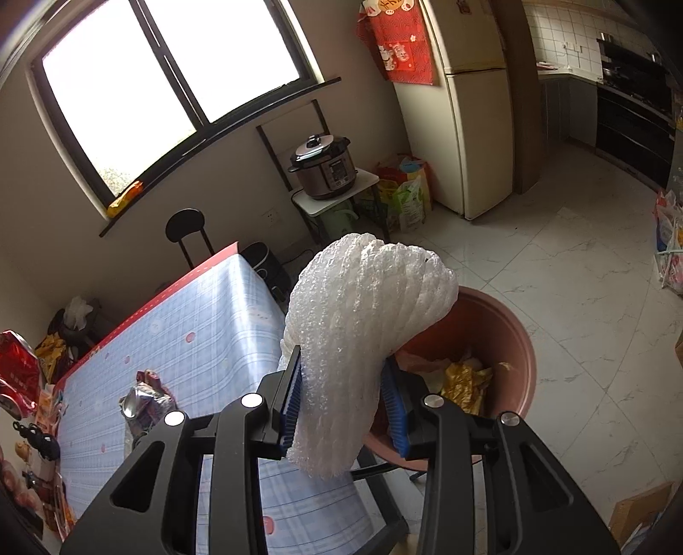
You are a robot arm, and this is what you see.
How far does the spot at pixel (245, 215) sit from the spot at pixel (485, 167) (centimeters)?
136.9 centimeters

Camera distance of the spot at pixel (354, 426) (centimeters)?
9.6 centimeters

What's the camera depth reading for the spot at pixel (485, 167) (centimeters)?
116.1 centimeters

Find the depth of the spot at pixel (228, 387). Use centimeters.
33.4 centimeters

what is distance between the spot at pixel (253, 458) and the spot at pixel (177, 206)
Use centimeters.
147.8 centimeters

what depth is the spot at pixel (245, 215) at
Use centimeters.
141.0 centimeters

